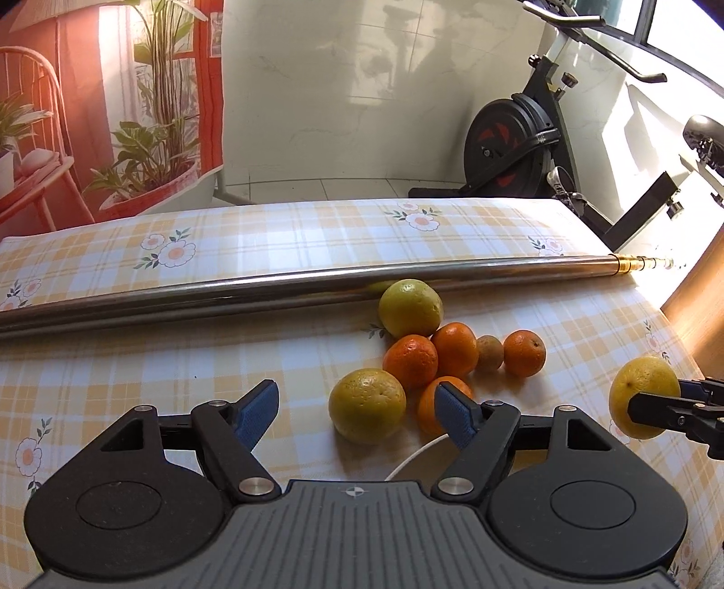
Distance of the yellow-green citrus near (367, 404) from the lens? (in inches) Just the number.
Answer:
6.9
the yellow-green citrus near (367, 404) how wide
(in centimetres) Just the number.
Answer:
4.4
